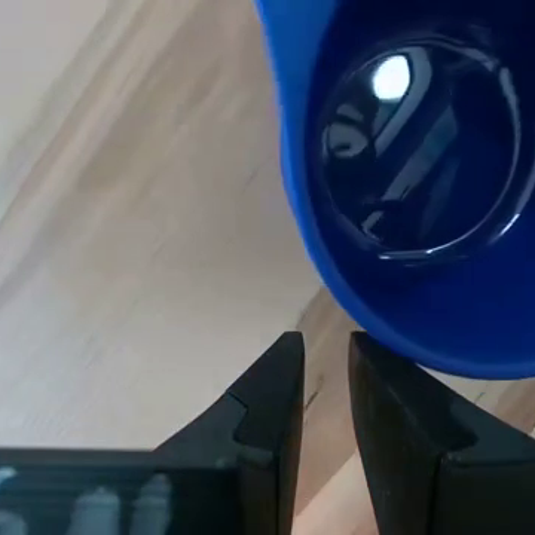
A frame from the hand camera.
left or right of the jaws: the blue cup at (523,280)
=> right
